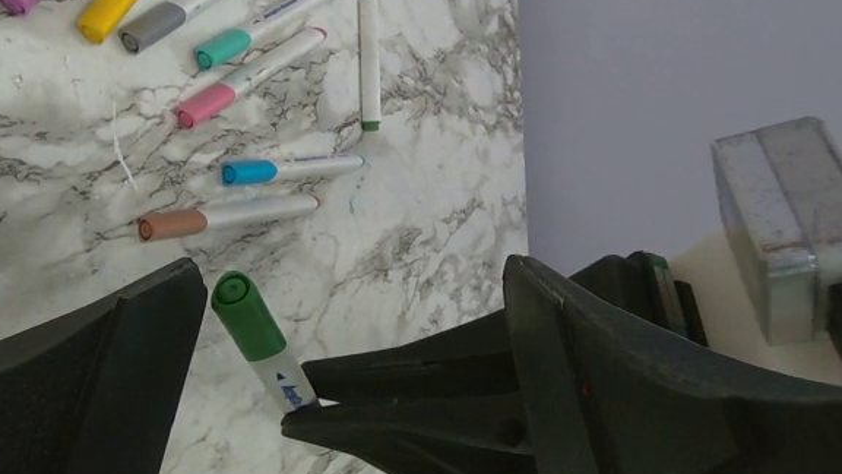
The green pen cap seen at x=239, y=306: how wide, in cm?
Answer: 1.2
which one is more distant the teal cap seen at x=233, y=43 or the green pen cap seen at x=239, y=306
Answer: teal cap
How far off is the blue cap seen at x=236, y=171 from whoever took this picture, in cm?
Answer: 29.6
